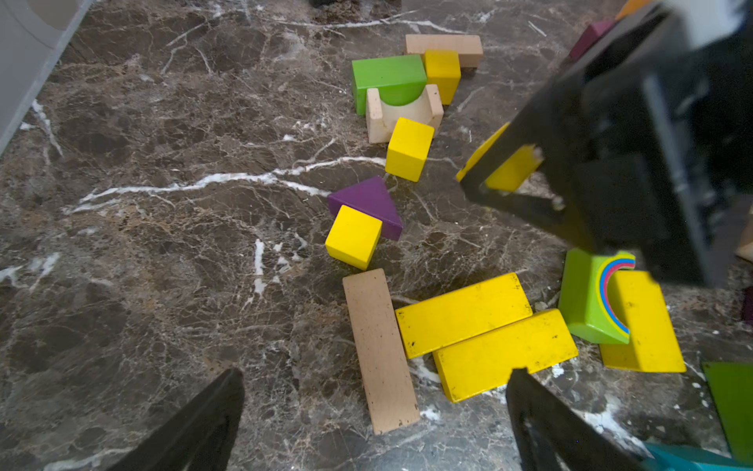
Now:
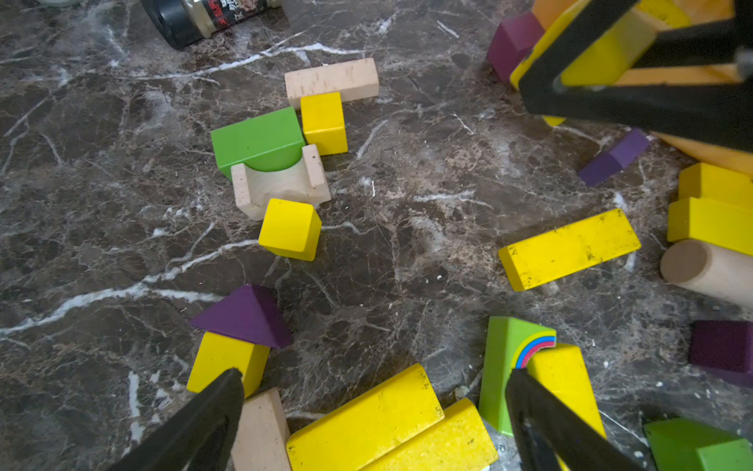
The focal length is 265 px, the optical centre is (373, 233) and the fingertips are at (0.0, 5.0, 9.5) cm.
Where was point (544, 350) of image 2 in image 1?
[625, 270]
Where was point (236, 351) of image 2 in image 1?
[367, 224]
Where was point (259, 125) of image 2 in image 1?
[391, 62]
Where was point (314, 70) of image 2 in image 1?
[430, 36]
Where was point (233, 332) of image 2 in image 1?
[365, 209]
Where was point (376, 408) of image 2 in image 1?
[474, 295]
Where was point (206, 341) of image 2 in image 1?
[343, 212]
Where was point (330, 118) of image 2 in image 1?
[449, 68]
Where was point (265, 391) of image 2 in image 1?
[378, 268]
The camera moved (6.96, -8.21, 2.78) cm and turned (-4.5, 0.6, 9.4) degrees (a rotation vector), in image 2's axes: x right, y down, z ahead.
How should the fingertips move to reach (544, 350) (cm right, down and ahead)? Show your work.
In image 1: (625, 270)
Lens distortion: small
Corrected for the turn = (625, 270) rotated by (4.5, -0.6, -9.4) degrees = (620, 208)
Parallax in y = 208 - 350 = -142 px
Pixels from centre = 208 - 233 = -25 px
Depth = (focal length * move down - pixels from centre * move ahead) / parallax = (265 * (-8.21) - (-25) * 2.78) / (-142) = (-2175.65 - (-69.5)) / (-142) = -2106.15 / (-142) = 14.8 cm
Right of the camera ≈ 9.6 cm
Down from the camera ≈ 6.2 cm
Offset = (right, down, depth) - fingertips = (9.6, 6.2, 14.8) - (0.0, 5.0, 9.5) = (9.6, 1.2, 5.3) cm
Is that point where the fingertips would close? no
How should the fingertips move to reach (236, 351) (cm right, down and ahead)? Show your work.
In image 1: (367, 224)
Lens distortion: small
Corrected for the turn = (367, 224) rotated by (4.5, -0.6, -9.4) degrees = (361, 204)
Parallax in y = 204 - 351 = -147 px
Pixels from centre = 204 - 233 = -29 px
Depth = (focal length * move down - pixels from centre * move ahead) / parallax = (265 * (-8.21) - (-29) * 2.78) / (-147) = (-2175.65 - (-80.62)) / (-147) = -2095.03 / (-147) = 14.3 cm
Right of the camera ≈ -7.4 cm
Down from the camera ≈ 6.0 cm
Offset = (right, down, depth) - fingertips = (-7.4, 6.0, 14.3) - (0.0, 5.0, 9.5) = (-7.4, 1.0, 4.8) cm
Is that point where the fingertips would close? no
